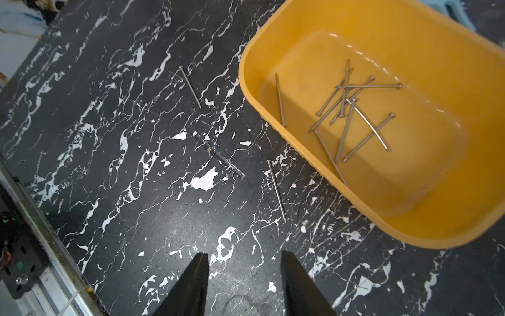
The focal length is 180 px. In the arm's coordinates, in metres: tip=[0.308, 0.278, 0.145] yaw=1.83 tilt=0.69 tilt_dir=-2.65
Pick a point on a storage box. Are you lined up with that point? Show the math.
Storage box: pixel (450, 55)
Where the gripper would land if lowered straight down: (264, 225)
Offset right in the image ≈ 0.179 m
Offset up in the image ≈ 0.154 m
Image right, in the arm's axes = (cos(yaw), sin(yaw)) = (cos(1.83), sin(1.83)) = (-0.256, 0.967)
Image up, in the arm's axes = (-sin(yaw), cos(yaw)) = (-0.967, -0.256)
Move = offset right · image right + offset up · image up = 0.179 · (-0.256, 0.967) + 0.154 · (-0.967, -0.256) = (-0.195, 0.134) m
Target = tip + move = (0.308, 0.278) + (-0.195, 0.134) = (0.113, 0.412) m
Length of the move = √((-0.195)² + 0.134²) = 0.237 m
Lined up (within 0.02 m)? 0.237 ≥ 0.02, so no
